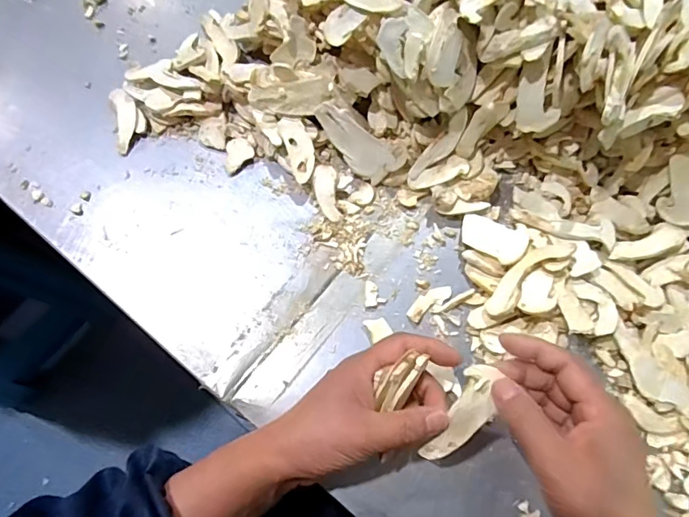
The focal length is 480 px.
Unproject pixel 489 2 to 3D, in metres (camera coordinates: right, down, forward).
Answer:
(0.112, -0.198, 0.376)

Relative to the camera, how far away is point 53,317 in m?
1.063

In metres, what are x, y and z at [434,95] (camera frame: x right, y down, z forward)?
(0.079, -0.145, 0.429)

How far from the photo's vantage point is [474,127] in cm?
44.2

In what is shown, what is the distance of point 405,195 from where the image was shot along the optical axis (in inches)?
18.52

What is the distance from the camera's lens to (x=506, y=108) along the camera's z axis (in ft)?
1.398

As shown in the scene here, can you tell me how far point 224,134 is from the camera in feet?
1.566

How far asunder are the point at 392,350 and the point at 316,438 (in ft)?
0.271

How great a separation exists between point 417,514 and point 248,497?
0.142 m

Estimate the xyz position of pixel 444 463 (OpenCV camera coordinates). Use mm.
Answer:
(82, 168, 397)

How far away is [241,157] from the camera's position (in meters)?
0.472

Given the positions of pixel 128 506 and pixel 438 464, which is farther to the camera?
pixel 438 464

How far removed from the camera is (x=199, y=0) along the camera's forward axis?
54.7 centimetres

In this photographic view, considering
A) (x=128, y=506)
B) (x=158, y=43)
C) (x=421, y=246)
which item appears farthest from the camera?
(x=158, y=43)

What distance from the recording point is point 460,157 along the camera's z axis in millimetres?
457

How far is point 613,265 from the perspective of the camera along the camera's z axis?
43.6cm

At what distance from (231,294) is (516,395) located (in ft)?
0.831

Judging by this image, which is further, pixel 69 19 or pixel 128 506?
pixel 69 19

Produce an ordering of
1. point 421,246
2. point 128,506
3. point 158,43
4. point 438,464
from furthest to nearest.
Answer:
point 158,43 > point 421,246 > point 438,464 > point 128,506

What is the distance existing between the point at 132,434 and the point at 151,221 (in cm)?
93.3

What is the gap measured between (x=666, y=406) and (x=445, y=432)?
19.8 cm

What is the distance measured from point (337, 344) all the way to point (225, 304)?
10.7cm

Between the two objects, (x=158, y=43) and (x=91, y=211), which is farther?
(x=158, y=43)
